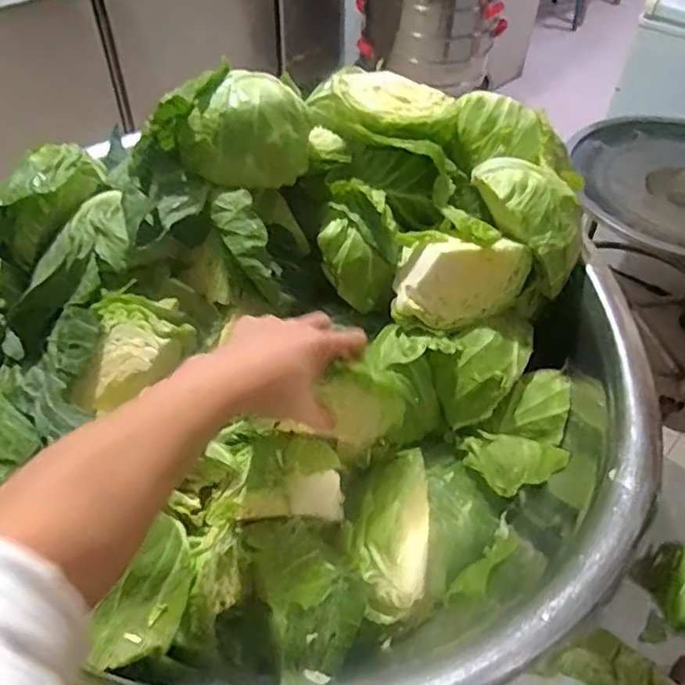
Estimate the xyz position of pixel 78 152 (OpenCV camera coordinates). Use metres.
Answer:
(-0.267, -0.192, 0.633)

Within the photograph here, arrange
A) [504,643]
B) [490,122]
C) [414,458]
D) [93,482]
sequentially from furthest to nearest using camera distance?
[490,122], [414,458], [504,643], [93,482]

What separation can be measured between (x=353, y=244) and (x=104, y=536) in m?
0.39

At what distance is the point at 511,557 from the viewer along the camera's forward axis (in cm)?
57.2

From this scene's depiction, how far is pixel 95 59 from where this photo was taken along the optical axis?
2034 millimetres

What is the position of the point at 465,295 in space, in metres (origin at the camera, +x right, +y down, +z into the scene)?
(0.121, -0.046, 0.615)

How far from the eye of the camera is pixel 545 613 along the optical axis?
0.41m

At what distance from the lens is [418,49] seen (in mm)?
2567

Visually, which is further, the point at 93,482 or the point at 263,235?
the point at 263,235

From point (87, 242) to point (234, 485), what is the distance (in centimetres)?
25.9

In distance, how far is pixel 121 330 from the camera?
54.6 cm

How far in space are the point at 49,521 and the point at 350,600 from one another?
0.867 ft

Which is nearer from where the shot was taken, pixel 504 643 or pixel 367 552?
pixel 504 643

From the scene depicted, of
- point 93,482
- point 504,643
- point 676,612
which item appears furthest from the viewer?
point 676,612

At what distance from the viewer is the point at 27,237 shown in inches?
24.02

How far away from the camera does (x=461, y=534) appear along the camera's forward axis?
59.4 centimetres

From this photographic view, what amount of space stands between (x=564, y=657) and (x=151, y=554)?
1.243ft

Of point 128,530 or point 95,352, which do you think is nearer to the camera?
point 128,530

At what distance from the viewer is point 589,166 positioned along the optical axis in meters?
1.65

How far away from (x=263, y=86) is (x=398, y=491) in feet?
1.27

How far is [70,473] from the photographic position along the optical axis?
323 millimetres

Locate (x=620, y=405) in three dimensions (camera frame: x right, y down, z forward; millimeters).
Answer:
(236, 53, 530)

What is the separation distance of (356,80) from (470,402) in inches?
14.10
